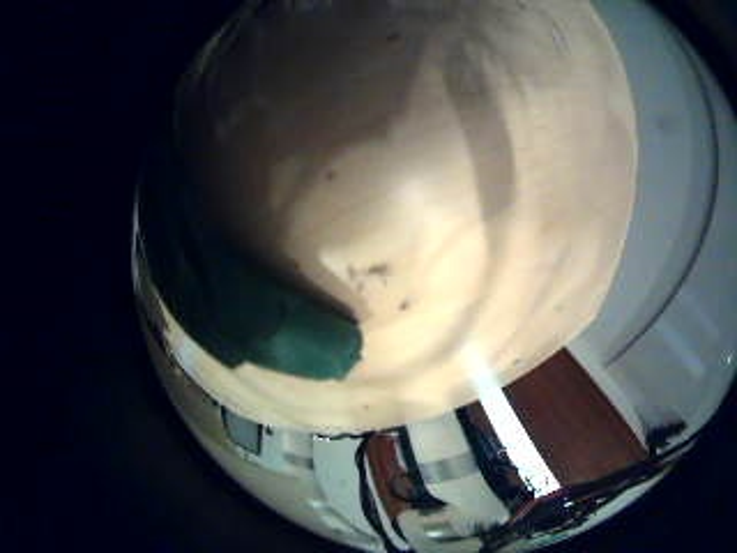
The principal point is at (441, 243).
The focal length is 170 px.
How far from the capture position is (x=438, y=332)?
0.274 ft

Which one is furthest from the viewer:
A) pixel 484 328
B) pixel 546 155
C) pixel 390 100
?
pixel 484 328

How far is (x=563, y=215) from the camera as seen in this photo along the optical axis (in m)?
0.076

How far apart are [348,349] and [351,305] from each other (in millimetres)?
17

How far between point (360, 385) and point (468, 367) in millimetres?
82

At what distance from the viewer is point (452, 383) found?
0.409 feet

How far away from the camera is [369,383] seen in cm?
9.0

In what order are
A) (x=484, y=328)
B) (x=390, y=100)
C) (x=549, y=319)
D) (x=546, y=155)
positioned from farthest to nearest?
(x=549, y=319) > (x=484, y=328) > (x=546, y=155) > (x=390, y=100)

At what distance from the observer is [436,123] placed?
4.4 cm

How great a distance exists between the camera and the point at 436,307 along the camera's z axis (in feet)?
0.244

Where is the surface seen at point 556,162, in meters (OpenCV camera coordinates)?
(0.049, -0.035, 0.062)

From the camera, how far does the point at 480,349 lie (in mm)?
106

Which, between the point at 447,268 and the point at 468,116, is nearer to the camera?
the point at 468,116

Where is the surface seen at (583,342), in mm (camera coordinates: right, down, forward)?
(831, 581, 738)

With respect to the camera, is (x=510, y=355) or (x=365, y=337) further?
(x=510, y=355)

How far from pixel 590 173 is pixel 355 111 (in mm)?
110

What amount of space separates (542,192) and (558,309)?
0.370 ft

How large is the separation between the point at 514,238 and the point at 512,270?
18 millimetres

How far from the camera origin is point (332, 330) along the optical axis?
0.158 ft

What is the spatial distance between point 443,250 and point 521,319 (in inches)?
3.34

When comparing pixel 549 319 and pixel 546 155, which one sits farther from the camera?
pixel 549 319

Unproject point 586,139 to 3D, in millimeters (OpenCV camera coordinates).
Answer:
(72, -52, 61)

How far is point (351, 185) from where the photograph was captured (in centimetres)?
4.4
